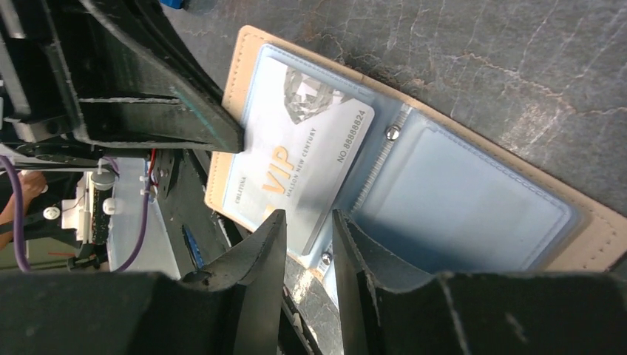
[request] In which lateral direction, left or right, does the tan card holder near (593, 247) sit relative to the gripper? Tell me briefly.
[reply] Looks like right.
[request] Please report the distance between the lens and the tan card holder. Answer in a sentence.
[reply] The tan card holder sits about 8.5 cm away.
